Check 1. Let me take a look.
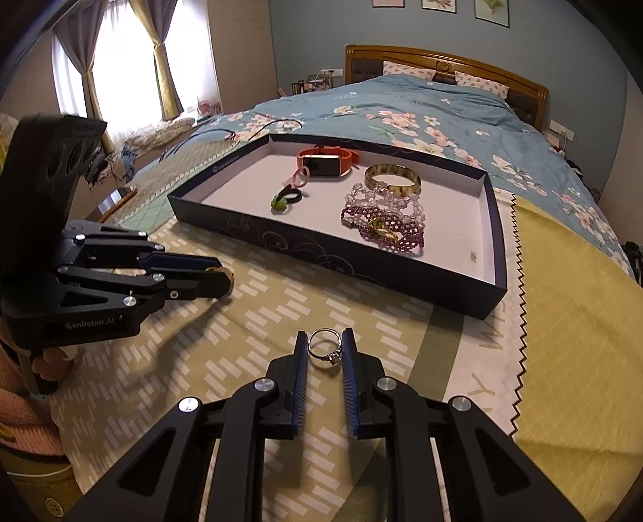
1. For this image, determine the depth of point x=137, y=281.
approximately 10.3 cm
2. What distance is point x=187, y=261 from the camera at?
approximately 15.1 cm
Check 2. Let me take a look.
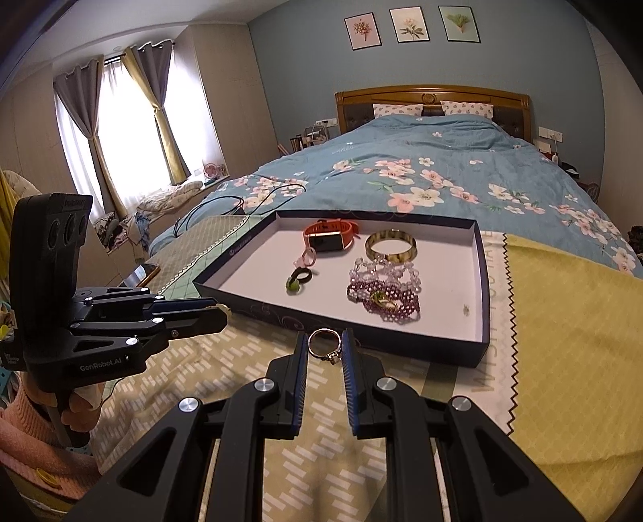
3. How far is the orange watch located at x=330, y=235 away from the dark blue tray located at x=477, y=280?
approximately 17.6 cm
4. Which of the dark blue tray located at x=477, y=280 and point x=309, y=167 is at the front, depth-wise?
the dark blue tray located at x=477, y=280
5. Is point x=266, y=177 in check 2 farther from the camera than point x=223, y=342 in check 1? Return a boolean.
true
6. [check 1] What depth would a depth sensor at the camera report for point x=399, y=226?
approximately 19.2 cm
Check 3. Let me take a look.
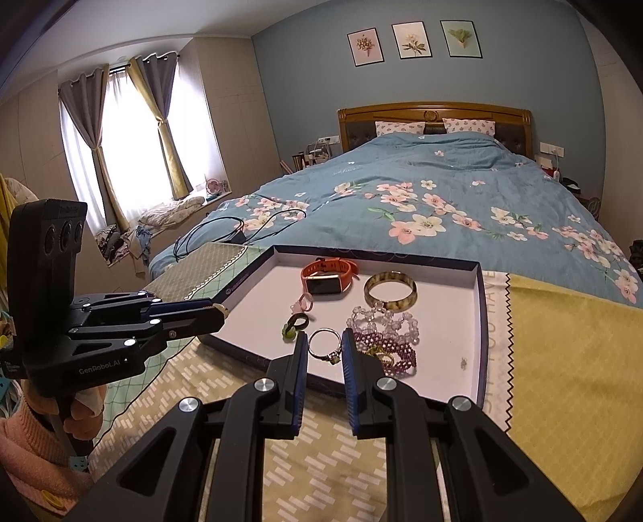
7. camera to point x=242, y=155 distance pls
approximately 234.4 cm
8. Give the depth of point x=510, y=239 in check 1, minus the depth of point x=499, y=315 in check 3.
-3.0 cm
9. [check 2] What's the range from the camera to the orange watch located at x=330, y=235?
approximately 29.5 cm
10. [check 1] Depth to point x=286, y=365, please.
approximately 9.5 cm
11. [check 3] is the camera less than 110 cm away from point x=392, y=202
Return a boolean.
true
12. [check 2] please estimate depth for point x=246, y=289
approximately 28.5 cm
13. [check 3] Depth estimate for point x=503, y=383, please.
approximately 15.7 cm
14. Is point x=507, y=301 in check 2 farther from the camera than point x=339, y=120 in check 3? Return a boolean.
false
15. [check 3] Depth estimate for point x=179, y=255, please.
approximately 87.1 cm
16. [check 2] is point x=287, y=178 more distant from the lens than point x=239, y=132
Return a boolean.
false
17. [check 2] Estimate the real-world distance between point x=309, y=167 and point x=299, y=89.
approximately 183.6 cm
